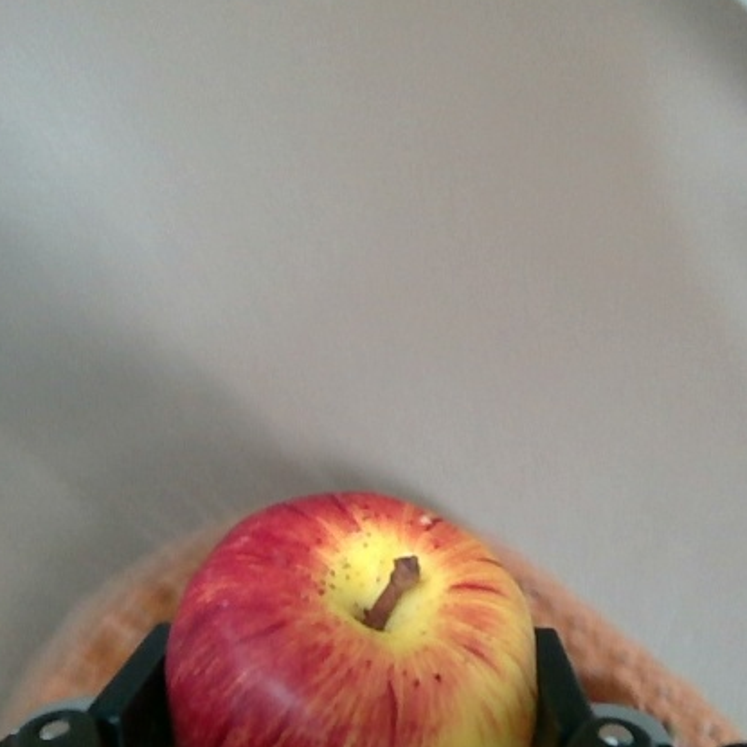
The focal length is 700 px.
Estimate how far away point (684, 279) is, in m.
0.346
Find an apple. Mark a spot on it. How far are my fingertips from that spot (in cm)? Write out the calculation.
Where the fingertips would meet: at (356, 679), depth: about 16.4 cm
Apple: at (351, 688), depth: about 11.1 cm
Forward = object depth - fingertip depth = 11.1 - 16.4 = -5.3 cm
Right of the fingertips: about 0.3 cm
Down from the fingertips: about -1.9 cm
Straight-line distance = sqrt(forward^2 + right^2 + down^2) = sqrt((-5.3)^2 + 0.3^2 + (-1.9)^2) = 5.6 cm
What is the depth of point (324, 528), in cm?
13.4
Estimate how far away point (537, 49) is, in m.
0.342
